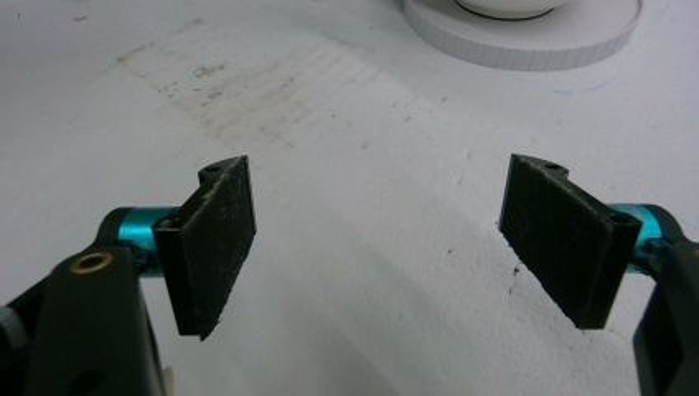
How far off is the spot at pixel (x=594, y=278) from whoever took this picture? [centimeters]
The depth is 7.5cm.
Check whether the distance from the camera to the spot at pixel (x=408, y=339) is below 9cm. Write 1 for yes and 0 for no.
0
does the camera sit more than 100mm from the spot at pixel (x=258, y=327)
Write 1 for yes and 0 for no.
1
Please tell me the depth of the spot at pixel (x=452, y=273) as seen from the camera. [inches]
6.0in or so.
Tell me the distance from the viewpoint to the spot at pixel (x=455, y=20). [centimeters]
Depth: 25.0cm.
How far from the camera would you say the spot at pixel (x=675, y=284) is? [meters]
Somewhere near 0.064m.
